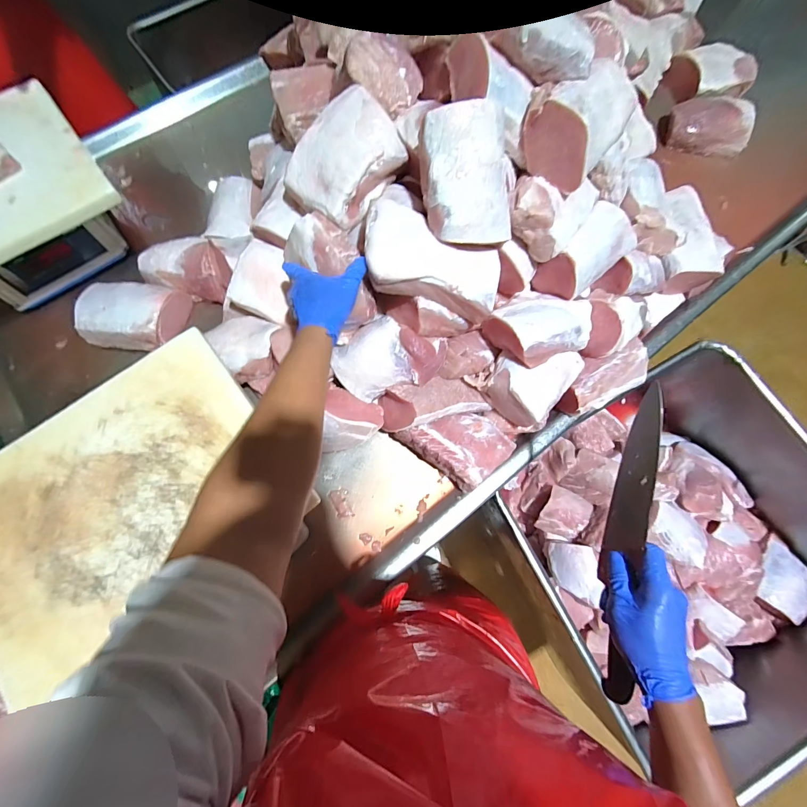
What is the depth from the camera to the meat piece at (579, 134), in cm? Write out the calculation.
Edge pixels: (619, 65), (528, 173)
Actual size parallel to the image plane ≈ 19.1 cm
Size in the image = √((619 - 528)² + (173 - 65)²) = 141 px
Focal length ≈ 360 px
Depth = focal length × actual size / size in the image = 360 × 19.1 / 141 = 48.8 cm
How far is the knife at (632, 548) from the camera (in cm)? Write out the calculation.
Edge pixels: (649, 385), (615, 703)
Actual size parallel to the image plane ≈ 37.1 cm
Size in the image = √((649 - 615)² + (703 - 385)²) = 320 px
Depth = focal length × actual size / size in the image = 360 × 37.1 / 320 = 41.7 cm
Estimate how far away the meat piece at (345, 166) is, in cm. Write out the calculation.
Edge pixels: (383, 107), (303, 210)
Actual size parallel to the image plane ≈ 18.7 cm
Size in the image = √((383 - 303)² + (210 - 107)²) = 130 px
Depth = focal length × actual size / size in the image = 360 × 18.7 / 130 = 51.8 cm
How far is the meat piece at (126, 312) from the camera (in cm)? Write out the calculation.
Edge pixels: (73, 309), (188, 321)
Actual size parallel to the image plane ≈ 21.6 cm
Size in the image = √((188 - 73)² + (321 - 309)²) = 116 px
Depth = focal length × actual size / size in the image = 360 × 21.6 / 116 = 67.0 cm
